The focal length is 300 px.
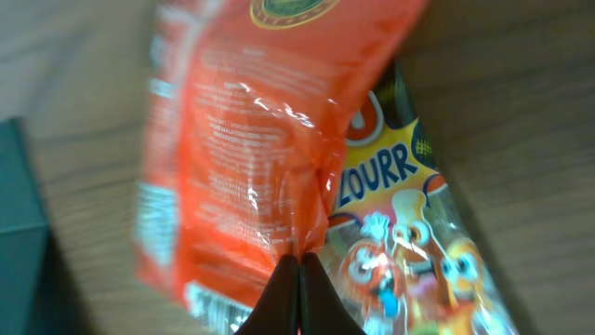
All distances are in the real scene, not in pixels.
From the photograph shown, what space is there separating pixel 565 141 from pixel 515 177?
1.8 centimetres

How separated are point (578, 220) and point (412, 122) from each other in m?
0.064

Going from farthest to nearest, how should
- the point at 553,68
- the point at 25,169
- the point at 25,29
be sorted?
1. the point at 25,169
2. the point at 25,29
3. the point at 553,68

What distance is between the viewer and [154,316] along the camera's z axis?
0.625 ft

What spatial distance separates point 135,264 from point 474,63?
208 mm

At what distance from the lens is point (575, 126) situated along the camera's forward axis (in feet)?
0.317

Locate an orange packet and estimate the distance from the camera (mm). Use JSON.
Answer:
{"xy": [260, 140], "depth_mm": 126}

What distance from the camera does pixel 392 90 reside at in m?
0.110

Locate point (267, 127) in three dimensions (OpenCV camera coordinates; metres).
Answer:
(-0.011, -0.016, 0.125)

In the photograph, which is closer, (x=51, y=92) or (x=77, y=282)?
(x=51, y=92)

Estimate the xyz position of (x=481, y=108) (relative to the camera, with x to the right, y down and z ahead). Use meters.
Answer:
(0.066, -0.020, 0.105)

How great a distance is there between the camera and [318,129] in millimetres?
117

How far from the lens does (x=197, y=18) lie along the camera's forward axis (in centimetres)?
13.9

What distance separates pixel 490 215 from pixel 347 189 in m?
0.053

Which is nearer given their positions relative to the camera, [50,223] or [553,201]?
[553,201]

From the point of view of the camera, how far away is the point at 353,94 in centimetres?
11.3

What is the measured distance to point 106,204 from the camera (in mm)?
189

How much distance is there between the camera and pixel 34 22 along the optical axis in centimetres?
18.6
